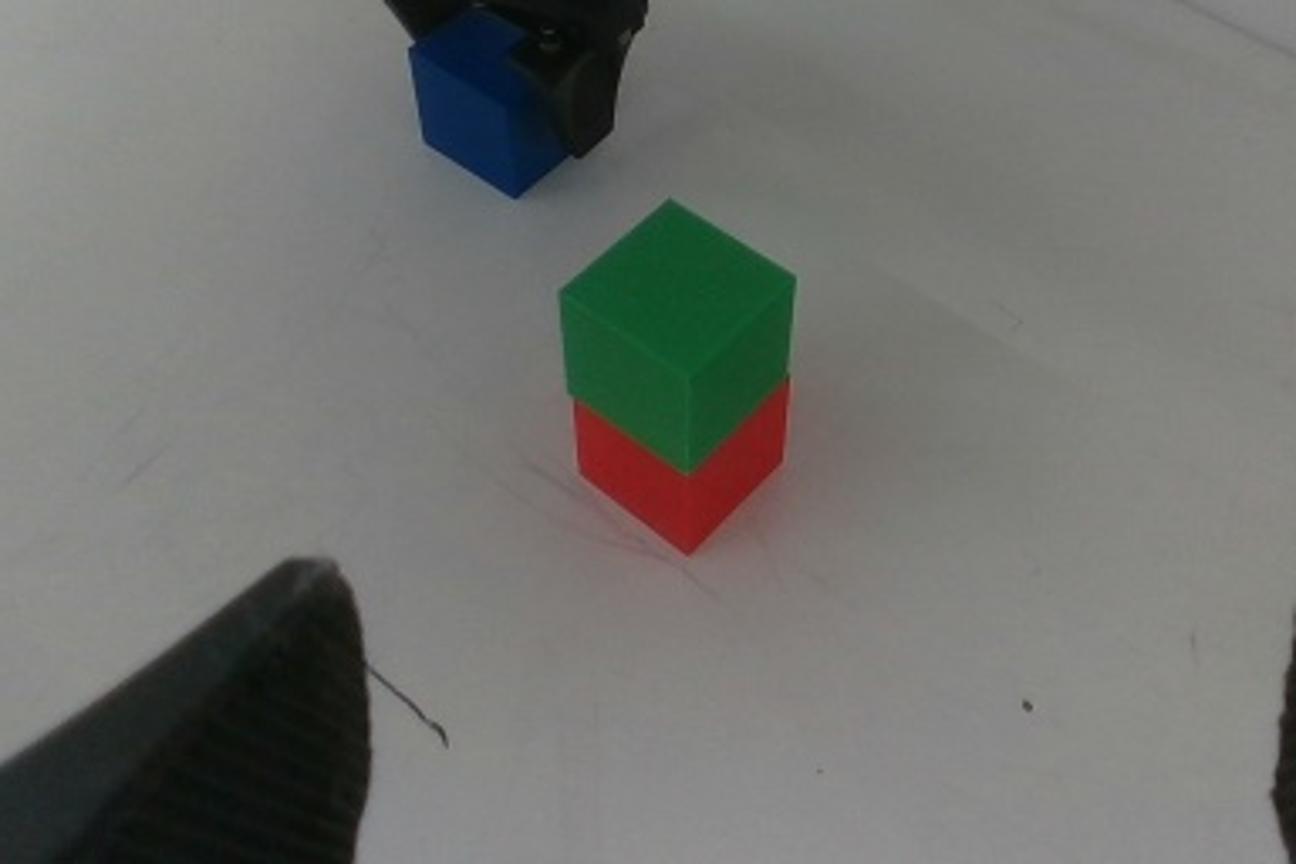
Q1. In this image, which is closer: the green cube located at <673, 312> or the blue cube located at <477, 102>?
(A) the green cube
(B) the blue cube
A1. A

Q2. Width across the green cube located at <673, 312>, please.
(A) 12 centimeters
(B) 20 centimeters
(C) 7 centimeters
A2. C

